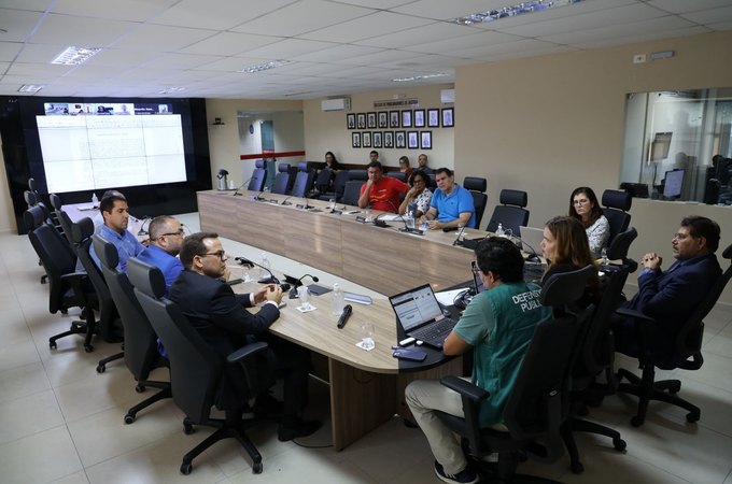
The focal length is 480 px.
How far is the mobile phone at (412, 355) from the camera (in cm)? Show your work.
Edges: (392, 351), (427, 356)
Real size across the view ≈ 16.0 cm
Apparent size = √((427 − 392)² + (356 − 351)²) = 35 px
Depth = focal length × real size ÷ apparent size = 480 × 16.0 ÷ 35 = 219.4 cm
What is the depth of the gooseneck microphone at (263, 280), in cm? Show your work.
Edges: (239, 256), (284, 291)
Real size across the view ≈ 40.3 cm
Apparent size = √((284 − 239)² + (291 − 256)²) = 57 px
Depth = focal length × real size ÷ apparent size = 480 × 40.3 ÷ 57 = 339.4 cm
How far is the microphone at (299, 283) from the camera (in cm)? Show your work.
Edges: (290, 284), (319, 279)
Real size across the view ≈ 19.4 cm
Apparent size = √((319 − 290)² + (284 − 279)²) = 29 px
Depth = focal length × real size ÷ apparent size = 480 × 19.4 ÷ 29 = 321.1 cm
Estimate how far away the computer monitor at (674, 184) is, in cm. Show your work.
Edges: (675, 168), (671, 199)
Real size across the view ≈ 33.2 cm
Apparent size = √((675 − 671)² + (199 − 168)²) = 31 px
Depth = focal length × real size ÷ apparent size = 480 × 33.2 ÷ 31 = 514.1 cm
